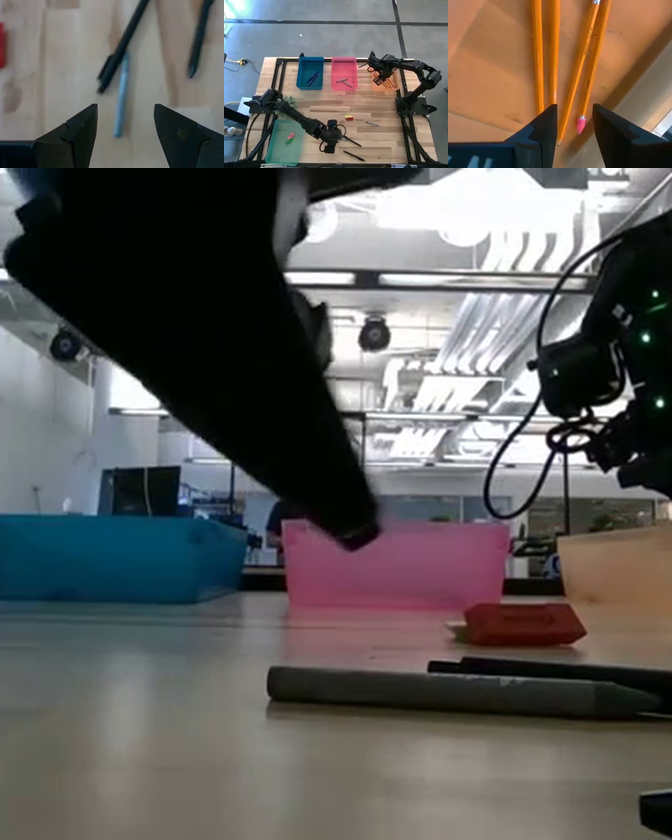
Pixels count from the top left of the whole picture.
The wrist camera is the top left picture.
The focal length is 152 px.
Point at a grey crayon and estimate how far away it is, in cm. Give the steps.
Location: (121, 95)
Endpoints: (117, 138), (127, 51)
Size in pixels = √((127 - 117)² + (138 - 51)²) = 88 px
Actual size ≈ 8.9 cm
Depth = focal length × actual size / size in pixels = 152 × 8.9 / 88 = 15.4 cm
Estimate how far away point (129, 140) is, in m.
0.147
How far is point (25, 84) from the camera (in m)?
0.155
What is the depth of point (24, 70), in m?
0.158
